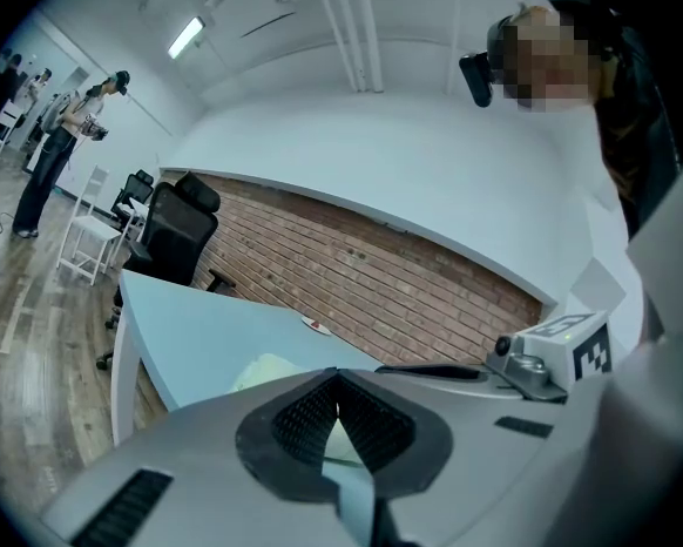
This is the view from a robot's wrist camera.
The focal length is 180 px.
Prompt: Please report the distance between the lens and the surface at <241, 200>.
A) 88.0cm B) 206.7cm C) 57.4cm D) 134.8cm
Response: D

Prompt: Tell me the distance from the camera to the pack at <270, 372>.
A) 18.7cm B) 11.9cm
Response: A

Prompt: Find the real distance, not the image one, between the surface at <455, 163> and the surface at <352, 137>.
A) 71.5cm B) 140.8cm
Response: A

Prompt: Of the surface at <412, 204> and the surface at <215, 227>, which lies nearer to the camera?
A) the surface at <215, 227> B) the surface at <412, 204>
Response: B

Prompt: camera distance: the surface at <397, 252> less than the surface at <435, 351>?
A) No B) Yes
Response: A

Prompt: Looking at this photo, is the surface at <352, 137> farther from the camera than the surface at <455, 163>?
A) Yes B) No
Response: A

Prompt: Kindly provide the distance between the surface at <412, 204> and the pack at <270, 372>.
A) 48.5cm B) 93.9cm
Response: B

